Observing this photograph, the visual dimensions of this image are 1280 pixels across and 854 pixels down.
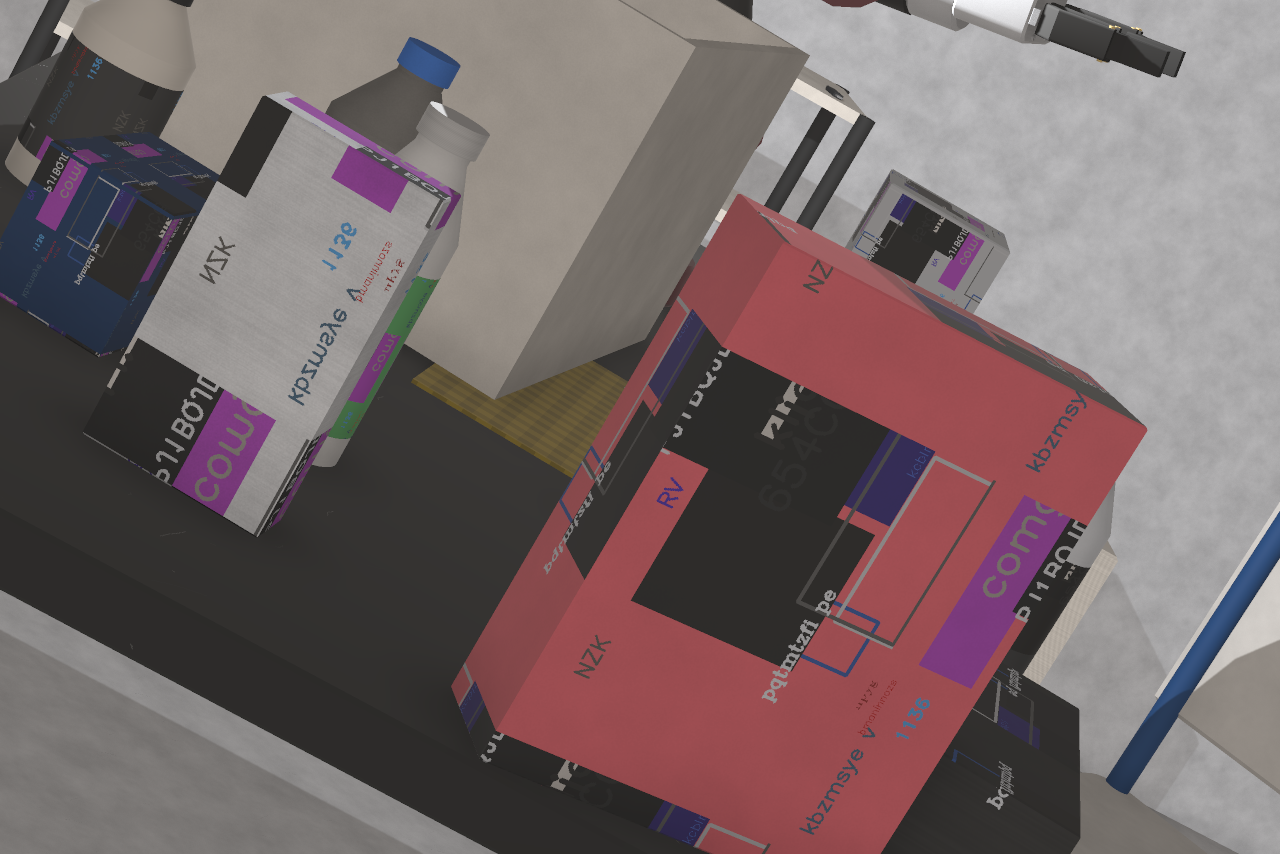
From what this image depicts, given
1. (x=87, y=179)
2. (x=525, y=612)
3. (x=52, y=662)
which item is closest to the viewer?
(x=525, y=612)

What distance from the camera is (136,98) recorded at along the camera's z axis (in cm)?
141.4

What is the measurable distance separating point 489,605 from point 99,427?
188 mm

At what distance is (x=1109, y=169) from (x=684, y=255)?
2901 millimetres

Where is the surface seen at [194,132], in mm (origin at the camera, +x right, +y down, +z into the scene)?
(-245, -162, 1545)

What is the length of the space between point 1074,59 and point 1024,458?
3.628 m

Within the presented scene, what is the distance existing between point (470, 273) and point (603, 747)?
52.2 centimetres

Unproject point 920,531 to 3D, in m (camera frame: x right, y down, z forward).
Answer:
(0.104, 0.039, 1.043)

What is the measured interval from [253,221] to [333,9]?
0.440m

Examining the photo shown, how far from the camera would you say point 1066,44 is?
2.032 m

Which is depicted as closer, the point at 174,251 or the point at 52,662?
the point at 174,251

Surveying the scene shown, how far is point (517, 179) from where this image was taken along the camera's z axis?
1508 mm

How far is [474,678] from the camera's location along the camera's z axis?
1.070 meters

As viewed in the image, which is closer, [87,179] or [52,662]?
[87,179]

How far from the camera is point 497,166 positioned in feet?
4.953

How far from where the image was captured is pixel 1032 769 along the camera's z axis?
1.146 m

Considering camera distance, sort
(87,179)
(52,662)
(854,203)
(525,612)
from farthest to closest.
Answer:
(854,203)
(52,662)
(87,179)
(525,612)

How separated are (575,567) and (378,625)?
0.380ft

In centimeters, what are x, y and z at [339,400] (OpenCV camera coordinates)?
(-12.1, -1.1, 112.6)

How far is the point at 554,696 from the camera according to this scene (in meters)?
1.032

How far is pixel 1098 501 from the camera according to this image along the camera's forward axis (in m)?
1.057

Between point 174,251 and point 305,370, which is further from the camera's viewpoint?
point 174,251

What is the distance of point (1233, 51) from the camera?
15.052ft
